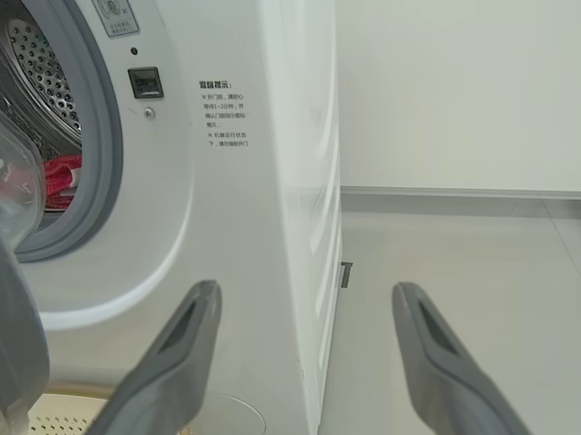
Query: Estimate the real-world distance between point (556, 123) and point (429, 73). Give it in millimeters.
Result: 285
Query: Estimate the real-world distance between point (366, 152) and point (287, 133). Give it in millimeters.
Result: 702
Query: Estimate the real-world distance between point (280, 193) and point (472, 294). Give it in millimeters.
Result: 606
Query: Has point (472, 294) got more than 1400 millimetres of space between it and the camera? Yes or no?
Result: No.
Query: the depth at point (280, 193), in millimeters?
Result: 341
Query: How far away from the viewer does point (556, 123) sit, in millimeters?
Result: 938
